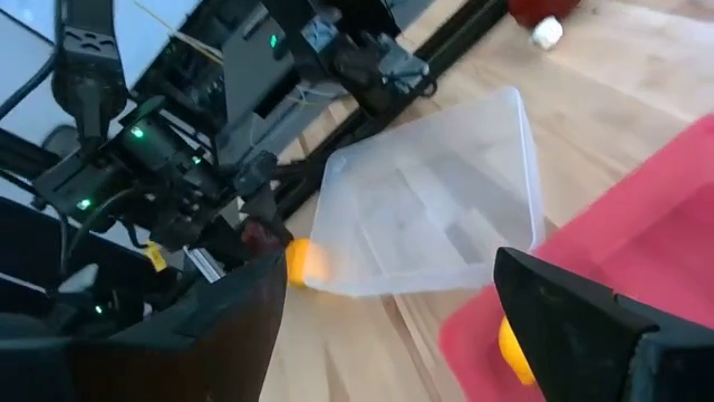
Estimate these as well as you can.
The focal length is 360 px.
> How far apart are the fingertips and the yellow lemon near (x=509, y=356)? A rough figure will do. Don't use digits.
two hundred five millimetres
